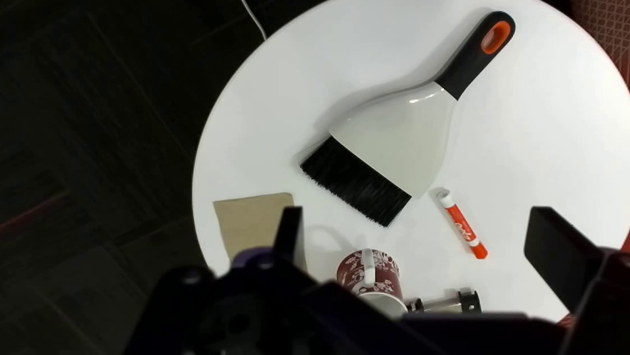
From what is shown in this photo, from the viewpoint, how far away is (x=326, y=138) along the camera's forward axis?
0.52 meters

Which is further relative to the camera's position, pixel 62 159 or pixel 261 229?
pixel 62 159

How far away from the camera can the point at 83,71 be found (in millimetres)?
1220

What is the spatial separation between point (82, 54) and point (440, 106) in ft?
3.64

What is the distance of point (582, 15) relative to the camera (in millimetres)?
738

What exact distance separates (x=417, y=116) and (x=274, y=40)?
7.32 inches

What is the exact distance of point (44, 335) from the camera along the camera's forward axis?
1687 millimetres

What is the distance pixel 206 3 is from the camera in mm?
1126

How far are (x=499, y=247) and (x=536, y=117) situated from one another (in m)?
0.19

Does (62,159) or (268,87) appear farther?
(62,159)

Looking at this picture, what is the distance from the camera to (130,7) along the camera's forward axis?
113.8 centimetres

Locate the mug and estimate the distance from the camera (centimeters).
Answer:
[383,273], 54.3 centimeters

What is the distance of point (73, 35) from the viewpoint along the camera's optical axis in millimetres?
1178

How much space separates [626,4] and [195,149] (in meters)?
1.12

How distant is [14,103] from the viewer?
1.27 meters

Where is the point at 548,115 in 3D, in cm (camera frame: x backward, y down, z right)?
(-49.6, -7.7, 28.7)

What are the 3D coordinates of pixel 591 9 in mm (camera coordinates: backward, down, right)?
(-722, -303, 499)

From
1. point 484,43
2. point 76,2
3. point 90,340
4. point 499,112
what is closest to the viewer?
point 484,43
